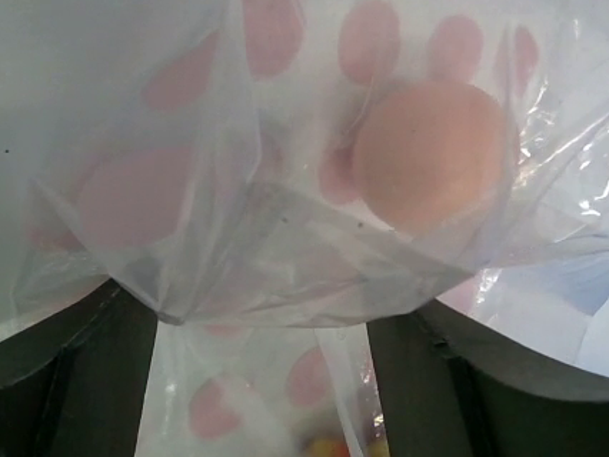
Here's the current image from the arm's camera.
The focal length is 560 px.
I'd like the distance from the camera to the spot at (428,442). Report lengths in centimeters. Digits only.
9.7
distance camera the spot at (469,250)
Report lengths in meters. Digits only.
0.248
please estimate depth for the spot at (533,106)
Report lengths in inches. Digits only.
9.5
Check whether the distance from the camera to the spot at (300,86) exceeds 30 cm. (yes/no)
No
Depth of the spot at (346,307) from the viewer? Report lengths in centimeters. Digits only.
21.0
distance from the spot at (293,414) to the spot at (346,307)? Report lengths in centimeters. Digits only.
4.7
